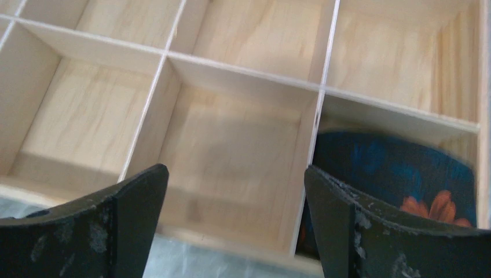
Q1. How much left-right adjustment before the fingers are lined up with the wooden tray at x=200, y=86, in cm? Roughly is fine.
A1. 3 cm left.

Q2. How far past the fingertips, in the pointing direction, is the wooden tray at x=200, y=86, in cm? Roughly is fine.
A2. 9 cm.

